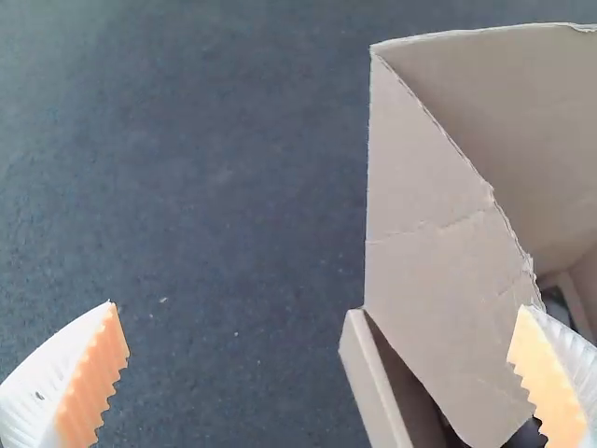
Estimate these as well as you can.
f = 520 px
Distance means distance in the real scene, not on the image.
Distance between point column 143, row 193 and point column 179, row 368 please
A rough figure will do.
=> I get 0.13 m.
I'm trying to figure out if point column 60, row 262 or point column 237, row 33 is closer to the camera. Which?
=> Point column 60, row 262 sits closer.
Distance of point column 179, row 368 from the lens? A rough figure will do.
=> Its depth is about 0.29 m.
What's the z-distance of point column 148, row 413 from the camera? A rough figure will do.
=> About 0.27 m.
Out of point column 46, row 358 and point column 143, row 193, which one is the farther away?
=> Point column 143, row 193 lies farther out.
